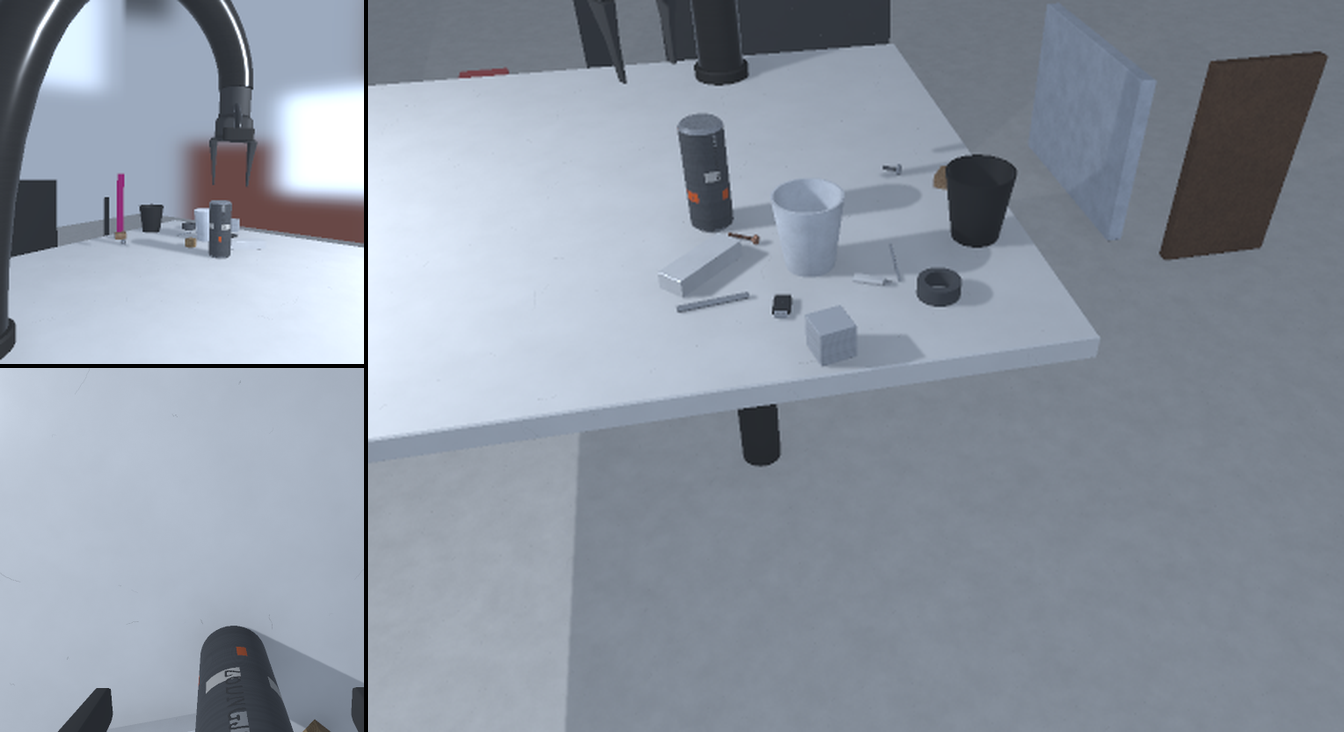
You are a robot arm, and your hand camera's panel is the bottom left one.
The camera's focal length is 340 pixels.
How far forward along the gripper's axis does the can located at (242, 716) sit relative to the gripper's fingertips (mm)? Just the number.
59

